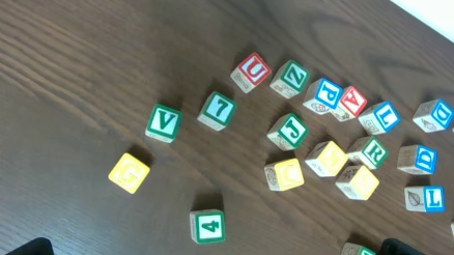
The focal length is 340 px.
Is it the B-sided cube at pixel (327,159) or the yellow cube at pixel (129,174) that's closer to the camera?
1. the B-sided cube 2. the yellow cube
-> 2
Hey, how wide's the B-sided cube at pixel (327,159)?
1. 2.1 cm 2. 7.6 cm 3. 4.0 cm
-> 3
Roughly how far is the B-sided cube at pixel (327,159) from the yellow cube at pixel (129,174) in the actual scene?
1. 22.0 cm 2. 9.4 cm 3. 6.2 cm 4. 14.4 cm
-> 1
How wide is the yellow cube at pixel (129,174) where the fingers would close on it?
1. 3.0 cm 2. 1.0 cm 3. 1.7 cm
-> 1
